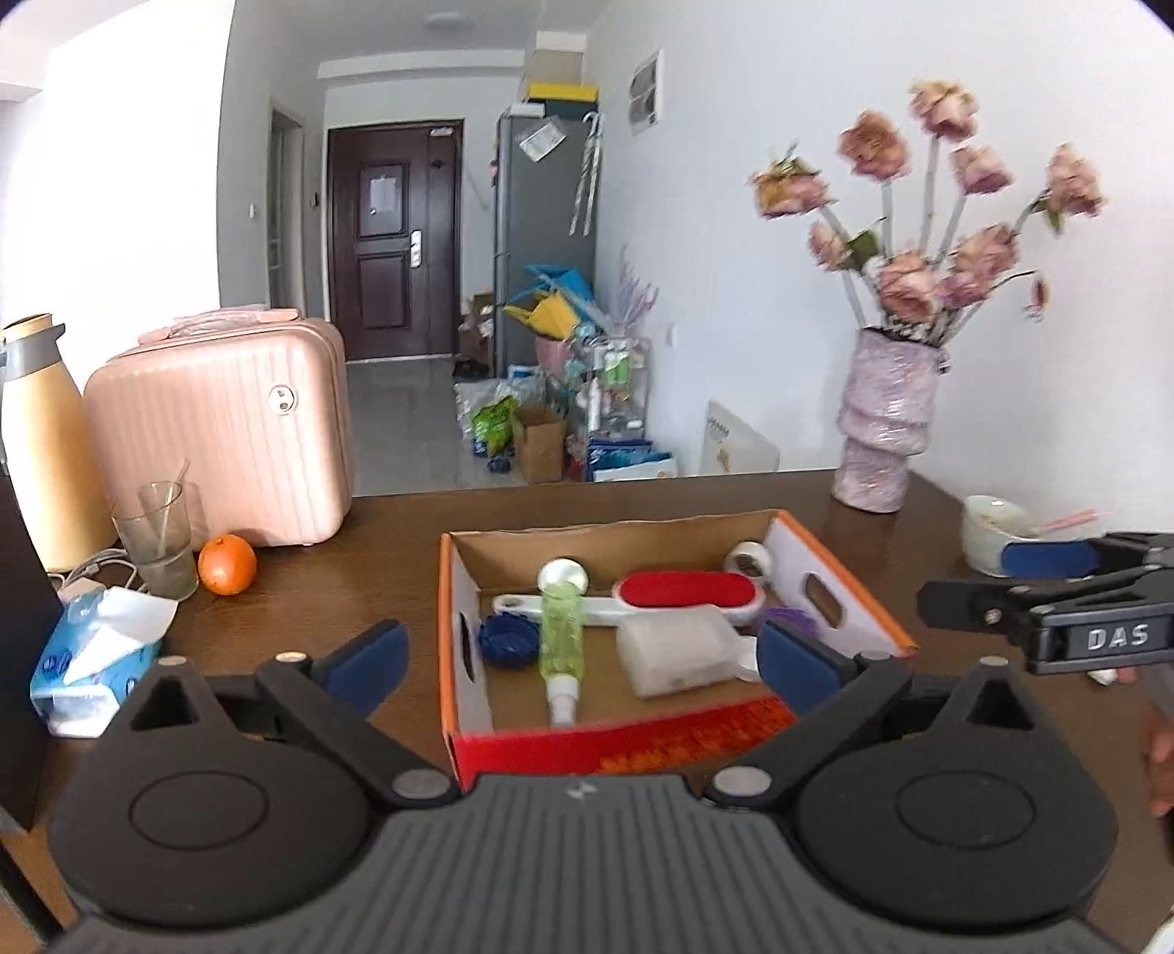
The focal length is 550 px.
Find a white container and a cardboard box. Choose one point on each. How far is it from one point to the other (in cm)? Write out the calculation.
White container: at (676, 654), depth ≈ 38.5 cm
Cardboard box: at (837, 573), depth ≈ 43.2 cm
Offset in the image plane ≈ 15.8 cm
Depth offset = 43.2 − 38.5 = 4.7 cm
Total distance = √(offset in the image plane² + depth offset²) = √(15.8² + 4.7²) = 16.5 cm
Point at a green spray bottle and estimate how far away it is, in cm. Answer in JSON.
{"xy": [562, 635], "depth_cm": 40.7}
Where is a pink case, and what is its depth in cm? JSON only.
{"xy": [228, 434], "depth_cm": 46.1}
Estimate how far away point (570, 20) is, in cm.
251.1
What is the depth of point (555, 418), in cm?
251.9
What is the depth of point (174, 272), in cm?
196.2
